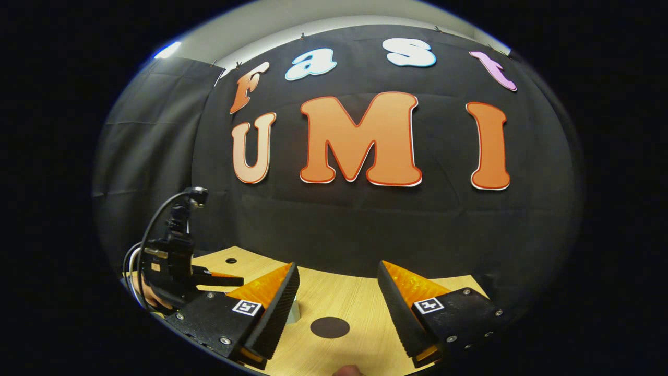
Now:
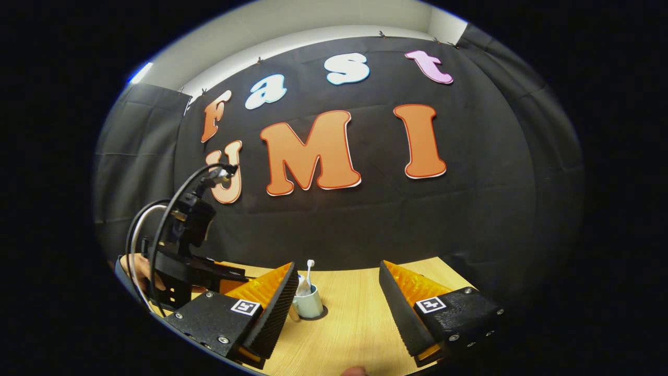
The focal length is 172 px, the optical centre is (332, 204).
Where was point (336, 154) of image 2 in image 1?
[396, 144]
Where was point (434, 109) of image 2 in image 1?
[504, 114]
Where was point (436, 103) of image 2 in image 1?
[506, 108]
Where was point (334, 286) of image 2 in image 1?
[360, 298]
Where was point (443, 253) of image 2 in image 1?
[476, 272]
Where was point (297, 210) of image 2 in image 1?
[334, 205]
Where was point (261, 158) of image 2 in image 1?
[298, 135]
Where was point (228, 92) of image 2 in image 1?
[266, 63]
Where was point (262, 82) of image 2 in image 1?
[307, 55]
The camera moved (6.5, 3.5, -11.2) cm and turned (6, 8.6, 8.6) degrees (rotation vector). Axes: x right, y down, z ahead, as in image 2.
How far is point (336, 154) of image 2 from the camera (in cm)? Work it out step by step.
Same point in image 1: (396, 144)
Lens distortion: too large to triangulate
Depth: about 56.3 cm
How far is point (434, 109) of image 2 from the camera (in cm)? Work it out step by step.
Same point in image 1: (504, 114)
Lens distortion: too large to triangulate
Depth: about 47.4 cm
